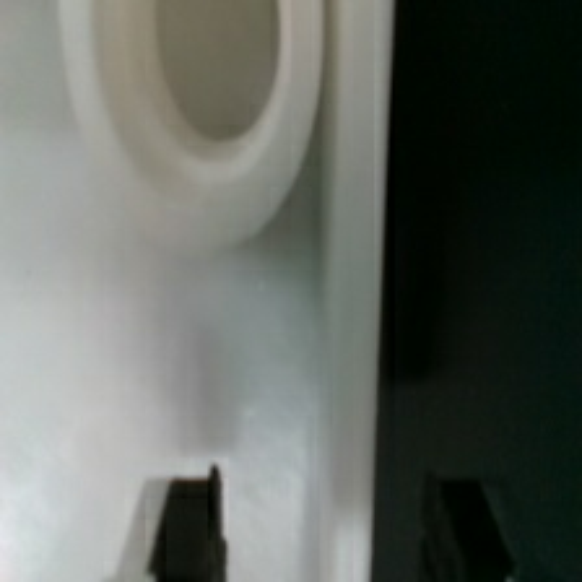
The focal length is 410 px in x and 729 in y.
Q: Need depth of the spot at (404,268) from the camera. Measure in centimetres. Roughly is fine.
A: 9 cm.
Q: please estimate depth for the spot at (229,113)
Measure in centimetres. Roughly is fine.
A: 8 cm.
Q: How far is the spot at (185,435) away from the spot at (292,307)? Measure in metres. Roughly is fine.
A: 0.03 m.
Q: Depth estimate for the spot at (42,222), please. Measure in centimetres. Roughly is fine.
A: 9 cm.
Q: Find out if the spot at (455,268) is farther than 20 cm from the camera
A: Nope.
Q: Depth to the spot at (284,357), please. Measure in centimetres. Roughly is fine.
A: 9 cm.
